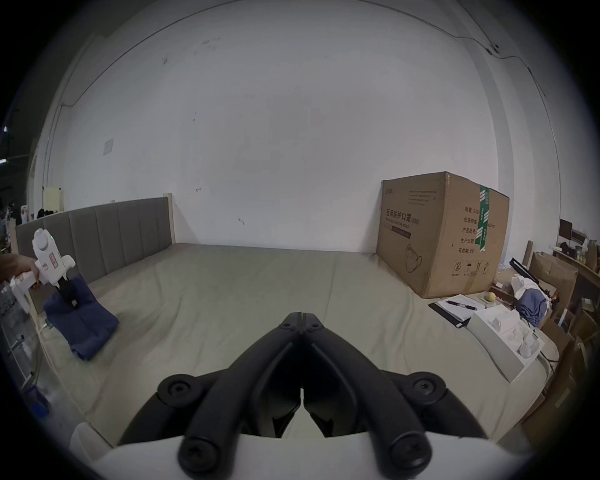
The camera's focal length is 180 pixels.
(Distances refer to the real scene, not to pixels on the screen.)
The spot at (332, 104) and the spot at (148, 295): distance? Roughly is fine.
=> about 141 cm
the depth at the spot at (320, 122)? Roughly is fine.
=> about 97 cm
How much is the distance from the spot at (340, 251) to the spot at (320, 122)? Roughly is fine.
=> about 85 cm
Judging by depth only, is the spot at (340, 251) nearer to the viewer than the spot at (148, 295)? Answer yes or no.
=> no
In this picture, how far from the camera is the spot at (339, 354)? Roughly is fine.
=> about 6 cm
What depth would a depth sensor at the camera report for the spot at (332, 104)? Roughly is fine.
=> about 93 cm
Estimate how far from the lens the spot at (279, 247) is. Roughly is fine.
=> about 118 cm
